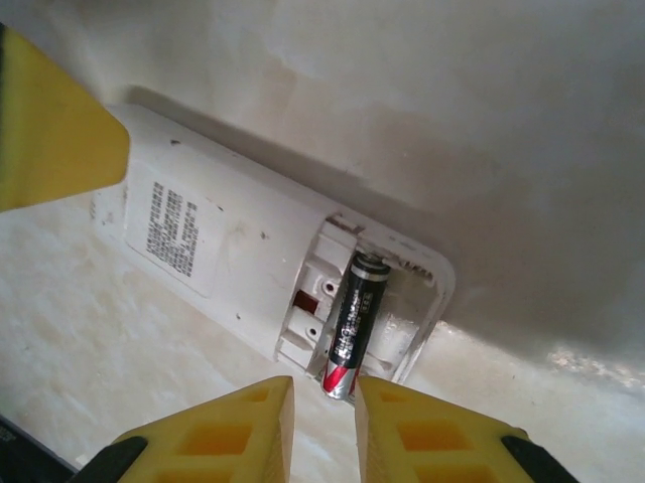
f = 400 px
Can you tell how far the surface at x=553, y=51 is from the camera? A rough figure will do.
8 cm.
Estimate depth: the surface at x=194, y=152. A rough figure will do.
12 cm.
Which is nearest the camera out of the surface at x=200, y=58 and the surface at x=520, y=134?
The surface at x=520, y=134.
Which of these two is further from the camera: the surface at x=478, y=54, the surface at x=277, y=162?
The surface at x=277, y=162.
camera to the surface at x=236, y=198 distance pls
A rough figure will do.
11 cm.
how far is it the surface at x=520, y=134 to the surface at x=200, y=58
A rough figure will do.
10 cm.
